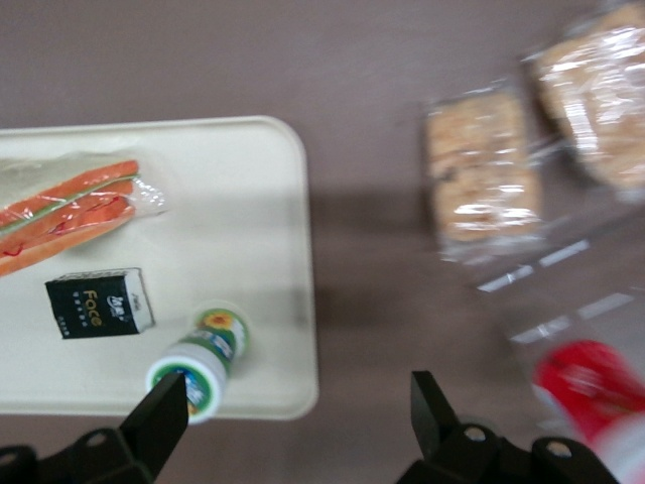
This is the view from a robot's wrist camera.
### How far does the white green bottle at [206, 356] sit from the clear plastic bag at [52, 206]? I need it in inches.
~6 inches

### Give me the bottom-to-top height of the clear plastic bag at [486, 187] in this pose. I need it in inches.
~2 inches

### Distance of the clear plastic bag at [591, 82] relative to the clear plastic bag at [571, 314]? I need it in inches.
~7 inches

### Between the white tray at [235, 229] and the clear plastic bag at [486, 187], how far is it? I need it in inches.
~8 inches

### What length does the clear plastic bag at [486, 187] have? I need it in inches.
~4 inches

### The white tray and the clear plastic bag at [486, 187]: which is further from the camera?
The white tray

